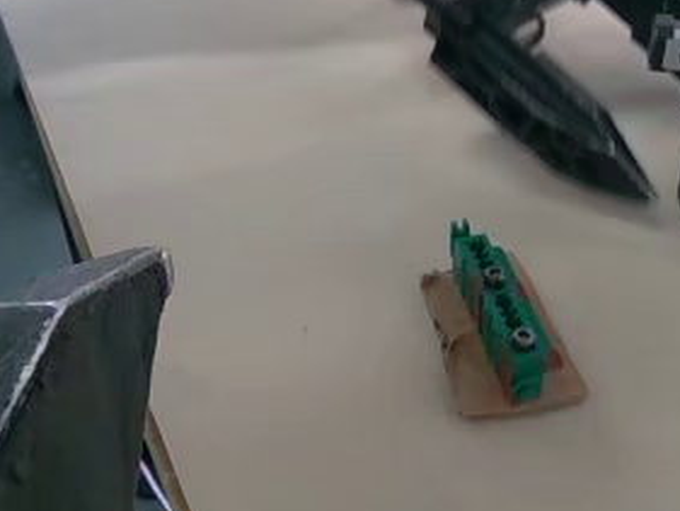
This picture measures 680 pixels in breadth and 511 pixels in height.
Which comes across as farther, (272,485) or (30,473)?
(272,485)

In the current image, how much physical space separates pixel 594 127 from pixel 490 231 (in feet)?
0.14

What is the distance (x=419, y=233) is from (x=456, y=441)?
0.07 m

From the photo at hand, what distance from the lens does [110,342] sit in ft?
0.29

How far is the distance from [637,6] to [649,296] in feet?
0.38

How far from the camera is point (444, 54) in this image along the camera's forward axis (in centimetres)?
28.6

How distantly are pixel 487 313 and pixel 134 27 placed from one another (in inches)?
8.29

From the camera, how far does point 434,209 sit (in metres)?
0.27

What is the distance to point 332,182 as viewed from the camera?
0.928 ft

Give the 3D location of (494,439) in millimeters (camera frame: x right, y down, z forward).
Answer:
(34, 40, 208)

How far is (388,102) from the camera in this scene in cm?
31.4

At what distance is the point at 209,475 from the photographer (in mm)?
207

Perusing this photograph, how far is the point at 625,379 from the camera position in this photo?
219mm

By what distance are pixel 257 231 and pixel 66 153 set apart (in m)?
0.08

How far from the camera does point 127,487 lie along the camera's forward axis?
93 millimetres

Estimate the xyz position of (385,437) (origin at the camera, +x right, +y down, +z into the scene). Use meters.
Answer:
(0.011, 0.039, 0.211)

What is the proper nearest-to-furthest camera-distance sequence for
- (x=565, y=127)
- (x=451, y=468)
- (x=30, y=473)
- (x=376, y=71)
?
(x=30, y=473)
(x=451, y=468)
(x=565, y=127)
(x=376, y=71)

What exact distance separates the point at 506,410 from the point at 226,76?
175 millimetres

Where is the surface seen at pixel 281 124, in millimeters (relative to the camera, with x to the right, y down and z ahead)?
(-18, -42, 309)

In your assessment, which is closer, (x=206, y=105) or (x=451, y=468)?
(x=451, y=468)

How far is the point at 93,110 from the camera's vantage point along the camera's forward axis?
12.70 inches

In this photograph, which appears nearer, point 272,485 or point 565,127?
point 272,485

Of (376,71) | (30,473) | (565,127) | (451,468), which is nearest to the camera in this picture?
(30,473)
